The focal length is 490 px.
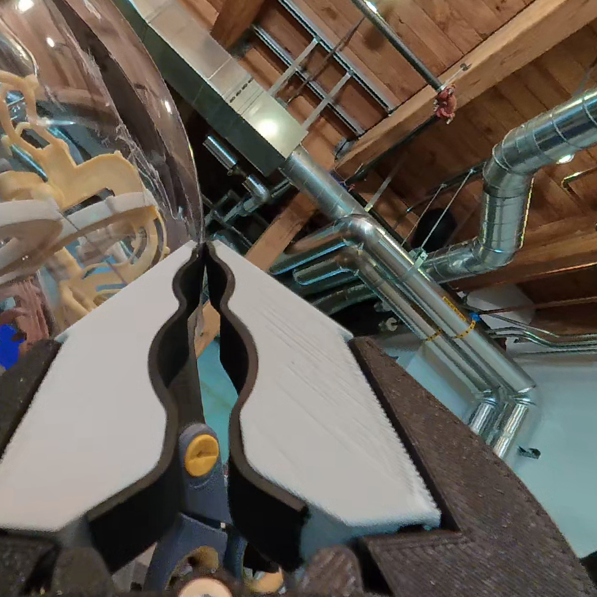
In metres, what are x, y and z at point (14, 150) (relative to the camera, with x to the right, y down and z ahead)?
(-0.073, -0.038, 0.113)

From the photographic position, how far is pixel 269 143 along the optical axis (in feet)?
9.824

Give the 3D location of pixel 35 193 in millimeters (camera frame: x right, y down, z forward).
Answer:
(-67, -26, 112)

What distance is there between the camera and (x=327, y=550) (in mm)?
63

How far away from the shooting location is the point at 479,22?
273.3 cm

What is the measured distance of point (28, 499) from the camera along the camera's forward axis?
2.40 inches

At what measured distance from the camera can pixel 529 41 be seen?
2315 mm

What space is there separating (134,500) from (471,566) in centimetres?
4.3

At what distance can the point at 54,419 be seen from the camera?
0.072m

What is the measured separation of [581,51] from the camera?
2.620 m

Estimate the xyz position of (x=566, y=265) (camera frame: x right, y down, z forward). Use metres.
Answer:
(1.436, -0.191, 3.123)

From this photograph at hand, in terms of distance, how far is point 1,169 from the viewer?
11.1 centimetres

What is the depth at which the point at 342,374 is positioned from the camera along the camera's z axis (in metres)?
0.091
